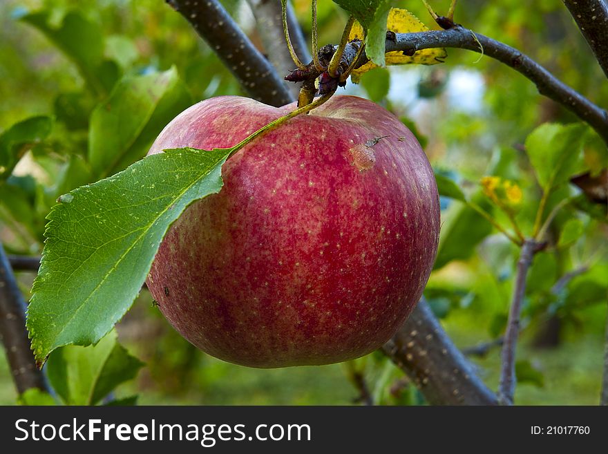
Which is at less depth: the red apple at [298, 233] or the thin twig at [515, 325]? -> The red apple.
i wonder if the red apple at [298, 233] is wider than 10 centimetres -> No.
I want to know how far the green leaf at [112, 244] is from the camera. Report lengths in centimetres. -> 23.8 centimetres.
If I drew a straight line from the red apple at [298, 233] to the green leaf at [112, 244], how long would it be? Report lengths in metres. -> 0.047 metres.
